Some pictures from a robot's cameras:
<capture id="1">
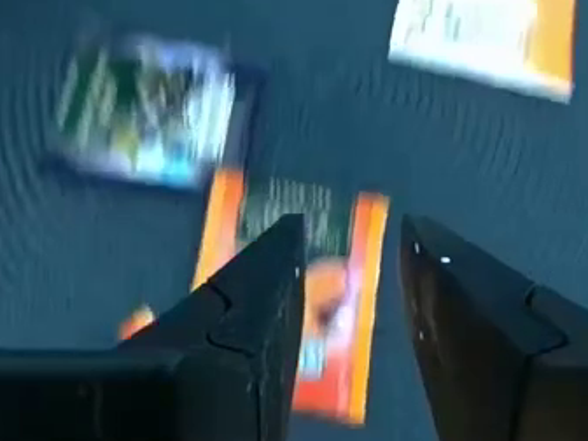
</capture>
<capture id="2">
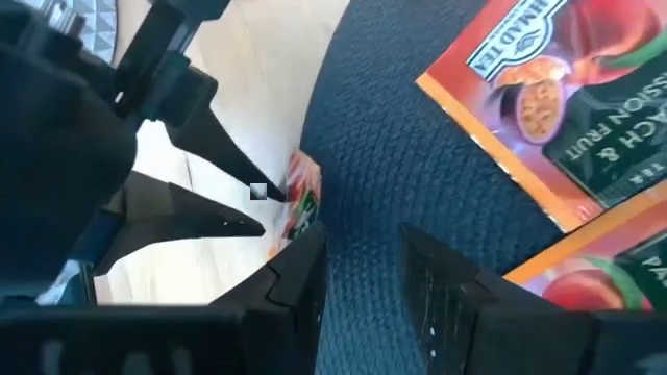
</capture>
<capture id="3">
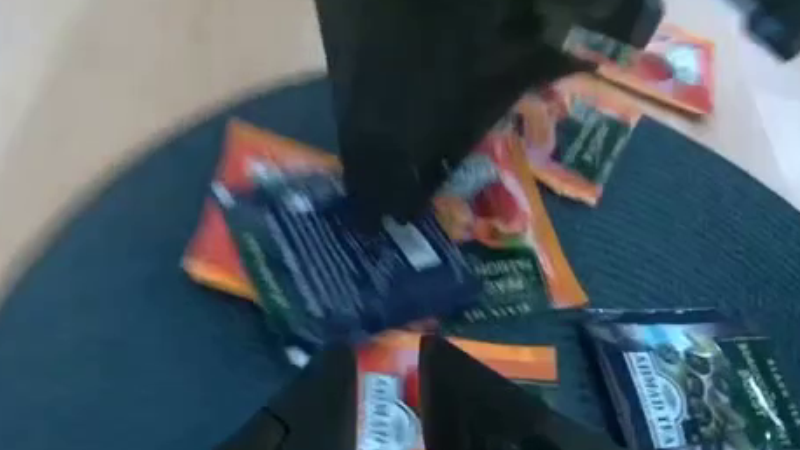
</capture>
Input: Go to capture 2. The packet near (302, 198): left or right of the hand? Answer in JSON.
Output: {"answer": "left"}
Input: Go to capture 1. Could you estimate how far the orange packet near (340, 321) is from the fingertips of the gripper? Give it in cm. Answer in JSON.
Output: {"answer_cm": 10.5}
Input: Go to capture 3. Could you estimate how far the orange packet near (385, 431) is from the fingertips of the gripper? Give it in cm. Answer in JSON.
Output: {"answer_cm": 6.0}
